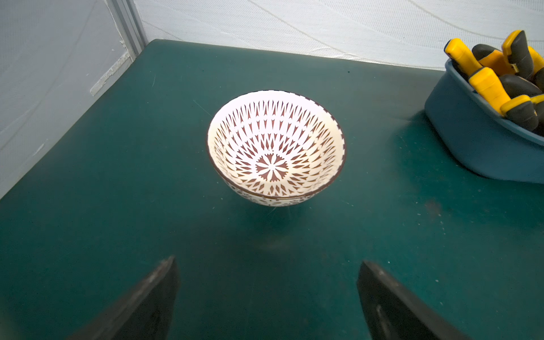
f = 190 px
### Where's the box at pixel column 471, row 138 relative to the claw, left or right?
Confirmed: right.

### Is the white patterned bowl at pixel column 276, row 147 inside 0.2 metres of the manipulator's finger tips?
Yep

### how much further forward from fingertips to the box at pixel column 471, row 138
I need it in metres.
Around 0.136 metres to go.

